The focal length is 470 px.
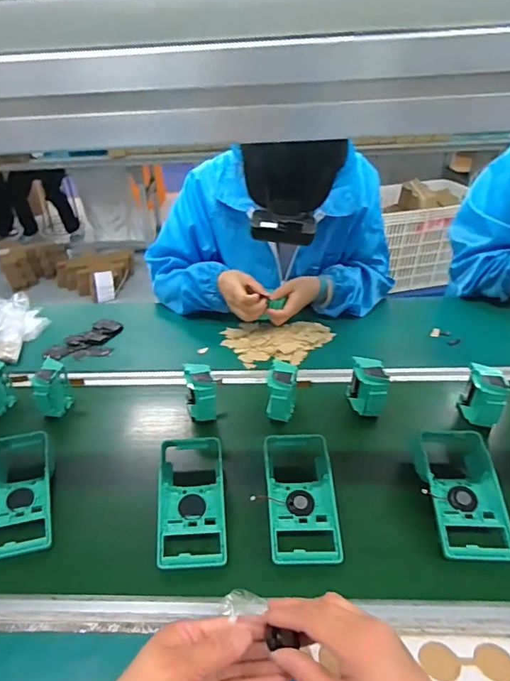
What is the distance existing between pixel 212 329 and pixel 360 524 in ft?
1.846

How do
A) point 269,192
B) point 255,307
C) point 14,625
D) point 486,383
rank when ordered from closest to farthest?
1. point 14,625
2. point 486,383
3. point 269,192
4. point 255,307

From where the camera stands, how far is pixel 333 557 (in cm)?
51.6

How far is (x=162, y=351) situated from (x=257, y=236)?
298mm

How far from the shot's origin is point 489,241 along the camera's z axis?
3.643 feet

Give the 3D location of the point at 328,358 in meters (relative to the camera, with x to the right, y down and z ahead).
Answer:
(0.136, 0.040, 0.907)

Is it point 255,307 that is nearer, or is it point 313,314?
point 255,307

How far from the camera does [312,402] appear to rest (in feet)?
2.503

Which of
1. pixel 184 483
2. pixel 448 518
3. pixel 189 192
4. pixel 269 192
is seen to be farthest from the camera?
pixel 189 192

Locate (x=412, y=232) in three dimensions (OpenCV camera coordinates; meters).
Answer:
(0.796, -0.528, 2.597)

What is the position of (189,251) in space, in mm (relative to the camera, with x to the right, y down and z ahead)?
(-149, -190, 1070)

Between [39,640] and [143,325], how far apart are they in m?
0.706

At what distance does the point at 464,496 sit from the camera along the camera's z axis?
1.911ft

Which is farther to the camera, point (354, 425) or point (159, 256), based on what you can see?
point (159, 256)

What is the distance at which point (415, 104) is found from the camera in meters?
0.278

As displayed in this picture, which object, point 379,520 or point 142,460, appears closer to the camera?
point 379,520

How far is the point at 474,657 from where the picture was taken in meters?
0.399

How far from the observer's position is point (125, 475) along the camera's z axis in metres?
0.657

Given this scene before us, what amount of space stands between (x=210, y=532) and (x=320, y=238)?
67.5cm

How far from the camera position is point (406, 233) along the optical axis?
2.590 metres

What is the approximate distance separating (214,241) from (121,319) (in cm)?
27.4

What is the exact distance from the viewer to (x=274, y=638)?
1.037 ft

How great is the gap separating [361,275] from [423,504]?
585 millimetres
